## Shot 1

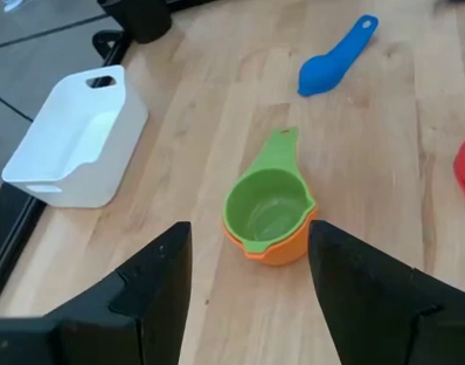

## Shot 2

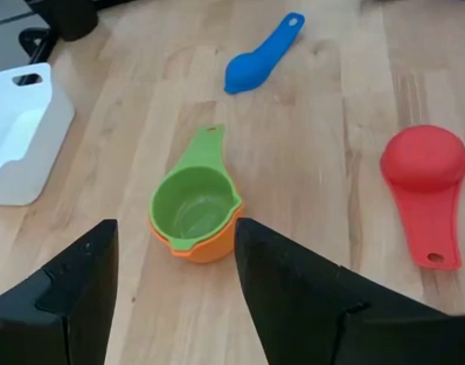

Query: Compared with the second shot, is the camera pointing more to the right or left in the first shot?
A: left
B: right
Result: A
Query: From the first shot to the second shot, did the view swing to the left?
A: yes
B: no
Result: B
